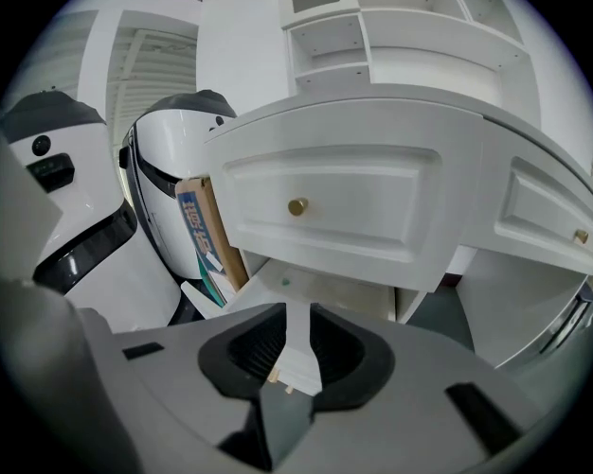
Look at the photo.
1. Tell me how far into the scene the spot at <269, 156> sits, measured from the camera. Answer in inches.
6.5
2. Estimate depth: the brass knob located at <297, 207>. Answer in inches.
6.1
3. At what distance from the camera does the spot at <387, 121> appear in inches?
3.7
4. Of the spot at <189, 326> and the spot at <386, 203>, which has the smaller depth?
spot at <189, 326>
